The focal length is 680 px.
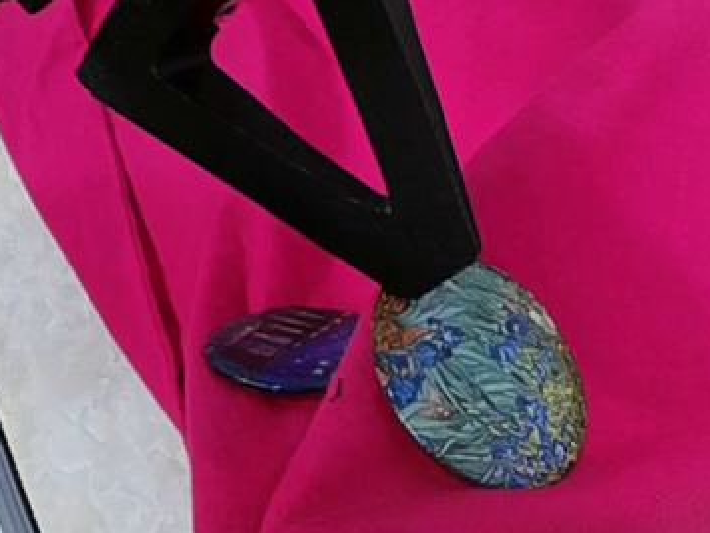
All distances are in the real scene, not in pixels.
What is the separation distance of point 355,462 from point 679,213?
143mm

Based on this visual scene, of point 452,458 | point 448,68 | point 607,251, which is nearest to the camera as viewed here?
point 452,458

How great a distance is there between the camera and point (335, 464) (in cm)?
9.2

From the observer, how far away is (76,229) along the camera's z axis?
301mm

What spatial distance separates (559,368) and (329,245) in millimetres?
43

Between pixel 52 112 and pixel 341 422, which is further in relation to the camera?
pixel 52 112

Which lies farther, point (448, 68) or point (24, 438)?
point (24, 438)

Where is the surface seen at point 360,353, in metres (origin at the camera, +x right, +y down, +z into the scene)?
(0.001, 0.014, 0.106)

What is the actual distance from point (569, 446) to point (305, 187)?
0.061 metres

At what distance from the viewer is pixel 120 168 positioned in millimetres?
292

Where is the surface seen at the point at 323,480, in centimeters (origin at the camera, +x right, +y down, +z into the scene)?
(-0.4, 2.9, 8.9)

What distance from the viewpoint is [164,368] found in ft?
0.837

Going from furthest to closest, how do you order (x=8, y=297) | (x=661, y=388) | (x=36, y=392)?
(x=8, y=297) → (x=36, y=392) → (x=661, y=388)

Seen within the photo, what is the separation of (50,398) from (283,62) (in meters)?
0.178

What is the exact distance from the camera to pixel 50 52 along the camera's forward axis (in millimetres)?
350

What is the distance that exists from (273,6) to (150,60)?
0.637 ft

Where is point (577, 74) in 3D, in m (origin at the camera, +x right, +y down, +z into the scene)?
(0.074, -0.065, 0.212)

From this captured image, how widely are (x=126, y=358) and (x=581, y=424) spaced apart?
0.687ft

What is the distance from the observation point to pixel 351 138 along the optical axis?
0.252 m

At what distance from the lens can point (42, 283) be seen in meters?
0.304

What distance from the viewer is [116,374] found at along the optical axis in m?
0.270

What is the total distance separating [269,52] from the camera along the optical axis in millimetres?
272
